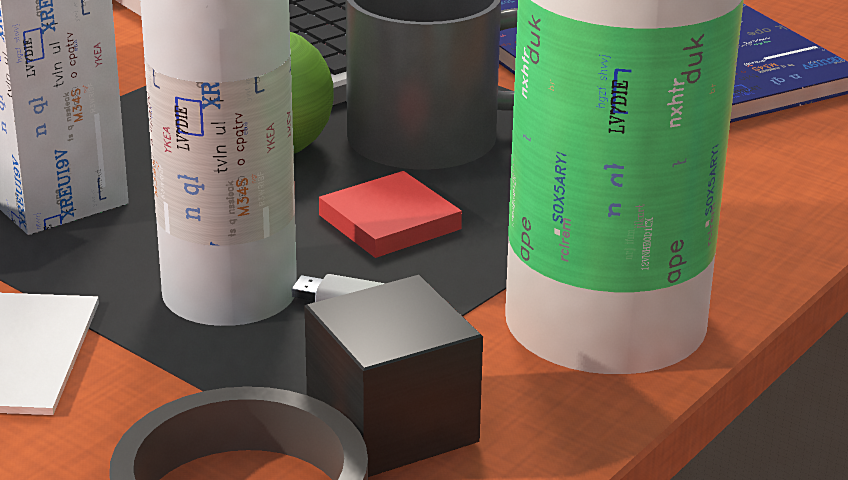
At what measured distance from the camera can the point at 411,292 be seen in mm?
679

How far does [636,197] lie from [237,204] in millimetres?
166

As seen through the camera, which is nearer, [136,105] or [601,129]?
[601,129]

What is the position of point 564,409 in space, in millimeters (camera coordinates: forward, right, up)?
(701, 57, -68)

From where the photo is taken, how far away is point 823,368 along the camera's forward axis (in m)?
1.601

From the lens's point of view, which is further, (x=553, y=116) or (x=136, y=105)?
(x=136, y=105)

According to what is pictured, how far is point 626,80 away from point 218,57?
0.529 feet

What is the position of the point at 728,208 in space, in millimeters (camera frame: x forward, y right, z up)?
(849, 149, 15)

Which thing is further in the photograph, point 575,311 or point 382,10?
point 382,10

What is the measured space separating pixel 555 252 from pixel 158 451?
178 millimetres

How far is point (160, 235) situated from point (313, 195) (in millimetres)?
123

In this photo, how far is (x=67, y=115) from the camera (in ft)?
2.629

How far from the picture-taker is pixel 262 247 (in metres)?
0.738

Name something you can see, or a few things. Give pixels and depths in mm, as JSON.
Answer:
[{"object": "mug", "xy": [424, 80], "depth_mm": 855}, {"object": "tile", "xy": [390, 213], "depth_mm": 818}]

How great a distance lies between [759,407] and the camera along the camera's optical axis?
1666mm

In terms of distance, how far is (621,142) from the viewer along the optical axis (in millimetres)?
670

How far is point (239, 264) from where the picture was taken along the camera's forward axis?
28.99 inches

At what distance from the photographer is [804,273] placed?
79.6 cm
